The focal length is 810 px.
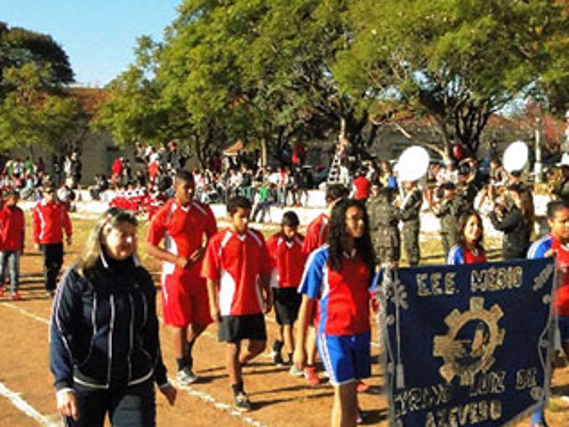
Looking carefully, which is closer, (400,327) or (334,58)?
(400,327)

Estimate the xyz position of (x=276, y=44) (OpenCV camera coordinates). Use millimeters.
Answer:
(-362, -7843, 37167)

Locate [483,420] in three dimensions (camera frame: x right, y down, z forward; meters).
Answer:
(1.51, 1.56, 6.08)

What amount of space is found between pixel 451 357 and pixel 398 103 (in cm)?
2806

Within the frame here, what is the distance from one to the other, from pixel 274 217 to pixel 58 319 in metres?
23.8

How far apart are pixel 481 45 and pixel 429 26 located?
1.85m

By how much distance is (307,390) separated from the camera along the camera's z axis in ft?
28.0

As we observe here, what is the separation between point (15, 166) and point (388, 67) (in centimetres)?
2568

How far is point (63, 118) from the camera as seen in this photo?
5358 cm

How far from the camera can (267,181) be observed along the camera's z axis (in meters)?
29.4

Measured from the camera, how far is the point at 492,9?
25248mm

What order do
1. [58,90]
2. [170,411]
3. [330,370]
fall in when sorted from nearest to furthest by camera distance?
1. [330,370]
2. [170,411]
3. [58,90]

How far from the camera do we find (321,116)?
135ft

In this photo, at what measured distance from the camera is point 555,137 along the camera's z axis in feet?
182

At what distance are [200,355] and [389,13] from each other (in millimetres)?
19285

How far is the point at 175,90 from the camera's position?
4248 centimetres

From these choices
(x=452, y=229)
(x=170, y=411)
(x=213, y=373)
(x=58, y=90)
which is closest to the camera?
(x=170, y=411)

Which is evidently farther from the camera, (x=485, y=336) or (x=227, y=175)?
(x=227, y=175)

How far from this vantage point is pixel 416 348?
572 centimetres

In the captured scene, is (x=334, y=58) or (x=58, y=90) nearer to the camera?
(x=334, y=58)

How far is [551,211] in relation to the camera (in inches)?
263

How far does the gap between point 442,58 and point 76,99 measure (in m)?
38.7

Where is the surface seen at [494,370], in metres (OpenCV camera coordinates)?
(1.61, 1.20, 6.14)
